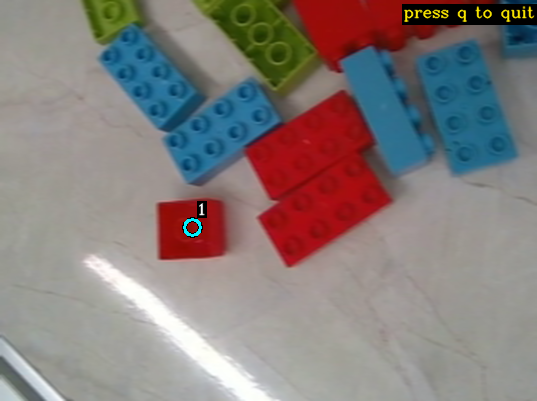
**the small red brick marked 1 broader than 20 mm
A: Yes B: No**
A

